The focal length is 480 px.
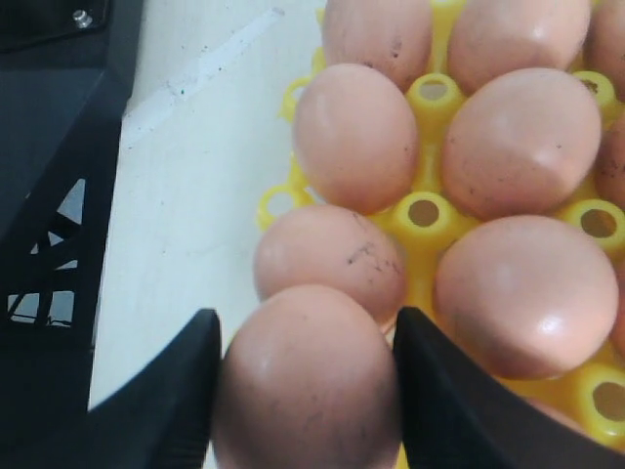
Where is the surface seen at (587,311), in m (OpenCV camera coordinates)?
(0.058, 0.020, 0.102)

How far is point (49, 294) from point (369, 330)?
0.985 feet

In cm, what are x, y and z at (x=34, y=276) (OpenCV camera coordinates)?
(-17.8, 4.0, 31.3)

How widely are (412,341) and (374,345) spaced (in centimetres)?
1.1

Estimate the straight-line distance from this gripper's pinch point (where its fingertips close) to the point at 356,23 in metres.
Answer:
0.10

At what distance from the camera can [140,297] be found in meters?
0.21

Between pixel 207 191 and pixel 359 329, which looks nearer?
pixel 359 329

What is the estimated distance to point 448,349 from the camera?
0.10 m

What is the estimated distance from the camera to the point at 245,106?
0.821 feet

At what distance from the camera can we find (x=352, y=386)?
8.8 centimetres

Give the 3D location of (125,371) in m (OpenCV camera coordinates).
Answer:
(-0.077, 0.065, 0.200)

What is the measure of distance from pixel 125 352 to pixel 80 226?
130 mm

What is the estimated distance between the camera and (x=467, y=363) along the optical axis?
0.300 ft

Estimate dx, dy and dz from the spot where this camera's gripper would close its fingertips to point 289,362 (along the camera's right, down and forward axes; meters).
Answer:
(-0.003, -0.005, -0.031)

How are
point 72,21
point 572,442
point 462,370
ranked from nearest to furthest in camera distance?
point 572,442 → point 462,370 → point 72,21

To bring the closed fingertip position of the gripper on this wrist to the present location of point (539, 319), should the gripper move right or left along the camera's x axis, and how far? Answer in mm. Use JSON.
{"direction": "right", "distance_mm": 49}

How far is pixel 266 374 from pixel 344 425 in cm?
1.6

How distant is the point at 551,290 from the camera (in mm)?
103

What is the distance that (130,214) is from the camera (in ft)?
0.77

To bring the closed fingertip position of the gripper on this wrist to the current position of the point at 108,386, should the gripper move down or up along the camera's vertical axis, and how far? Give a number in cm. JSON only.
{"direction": "down", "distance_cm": 3.9}

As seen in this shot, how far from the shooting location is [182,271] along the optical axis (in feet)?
0.71

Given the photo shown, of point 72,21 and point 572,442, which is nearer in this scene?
point 572,442

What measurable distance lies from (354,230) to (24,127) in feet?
0.72

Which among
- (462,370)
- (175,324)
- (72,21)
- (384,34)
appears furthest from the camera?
(72,21)

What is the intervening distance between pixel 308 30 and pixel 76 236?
192mm

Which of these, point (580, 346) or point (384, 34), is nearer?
point (580, 346)

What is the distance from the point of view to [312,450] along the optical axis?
8.4cm
